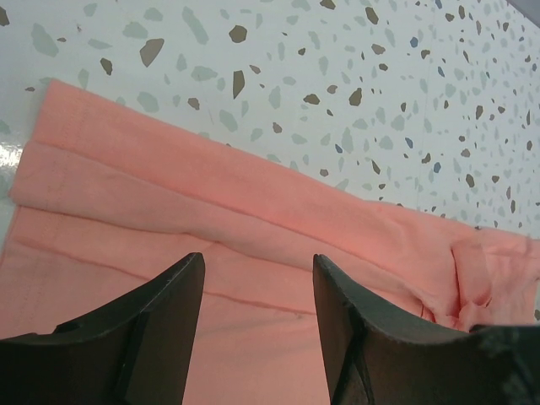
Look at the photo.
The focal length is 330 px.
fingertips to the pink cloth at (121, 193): 14 cm
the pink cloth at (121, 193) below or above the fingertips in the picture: above
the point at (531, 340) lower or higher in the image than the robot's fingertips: lower
